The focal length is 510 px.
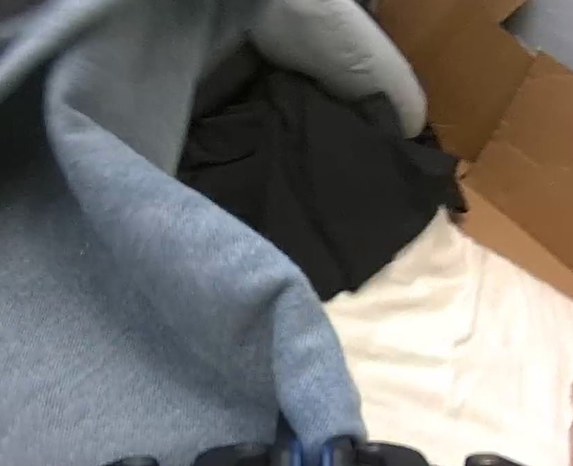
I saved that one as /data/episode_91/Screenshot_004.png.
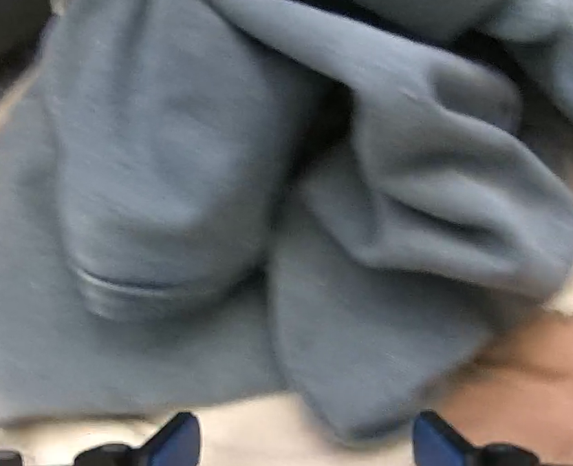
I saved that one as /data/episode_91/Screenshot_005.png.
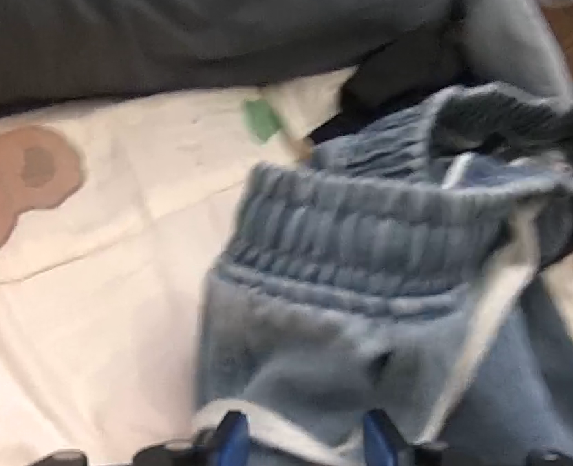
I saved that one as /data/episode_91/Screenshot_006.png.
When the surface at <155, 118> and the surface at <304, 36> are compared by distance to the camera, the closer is the surface at <155, 118>.
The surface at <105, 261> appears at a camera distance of 25.8 cm.
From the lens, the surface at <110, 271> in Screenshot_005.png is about 16.3 cm away.
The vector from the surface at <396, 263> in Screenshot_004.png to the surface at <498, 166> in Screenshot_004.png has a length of 29.3 cm.
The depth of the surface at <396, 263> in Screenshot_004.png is 46.1 cm.
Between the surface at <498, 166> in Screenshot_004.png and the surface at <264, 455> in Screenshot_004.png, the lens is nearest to the surface at <264, 455> in Screenshot_004.png.
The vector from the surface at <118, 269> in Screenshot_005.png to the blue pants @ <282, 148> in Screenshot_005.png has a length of 6.8 cm.
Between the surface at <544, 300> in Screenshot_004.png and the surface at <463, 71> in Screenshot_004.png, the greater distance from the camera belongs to the surface at <463, 71> in Screenshot_004.png.
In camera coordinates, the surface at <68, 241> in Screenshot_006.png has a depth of 25.4 cm.
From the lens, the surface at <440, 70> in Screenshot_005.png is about 14.6 cm away.
